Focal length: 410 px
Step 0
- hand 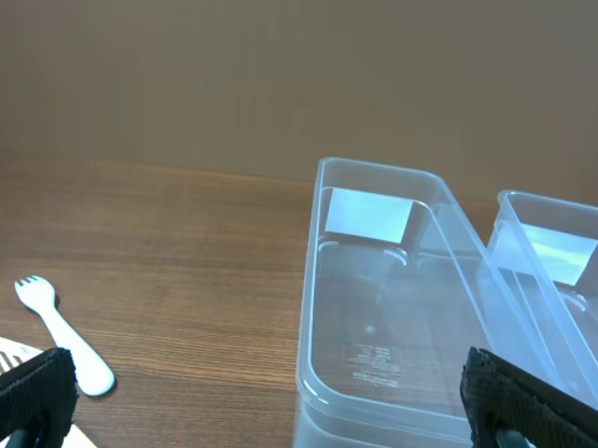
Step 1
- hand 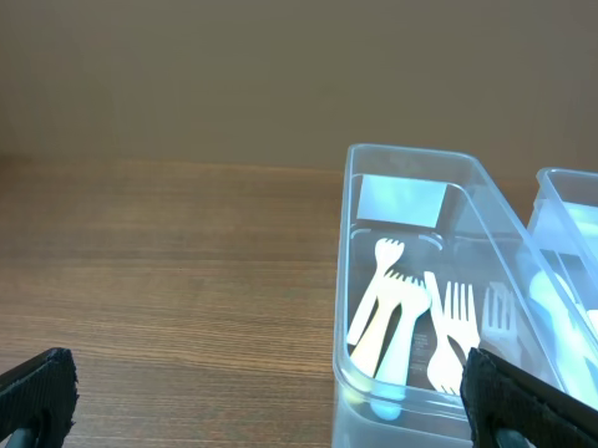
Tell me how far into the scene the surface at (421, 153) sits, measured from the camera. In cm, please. ~43 cm
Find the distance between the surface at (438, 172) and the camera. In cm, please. ~44 cm
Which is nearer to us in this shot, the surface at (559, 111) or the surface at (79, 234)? the surface at (79, 234)
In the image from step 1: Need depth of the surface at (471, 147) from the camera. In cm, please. ~61 cm
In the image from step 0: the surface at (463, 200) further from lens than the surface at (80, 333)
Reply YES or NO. YES
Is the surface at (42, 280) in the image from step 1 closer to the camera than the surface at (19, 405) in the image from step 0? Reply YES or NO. NO
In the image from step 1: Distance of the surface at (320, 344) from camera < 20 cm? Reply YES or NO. NO
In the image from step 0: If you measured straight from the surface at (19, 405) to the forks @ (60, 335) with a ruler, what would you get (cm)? ~27 cm
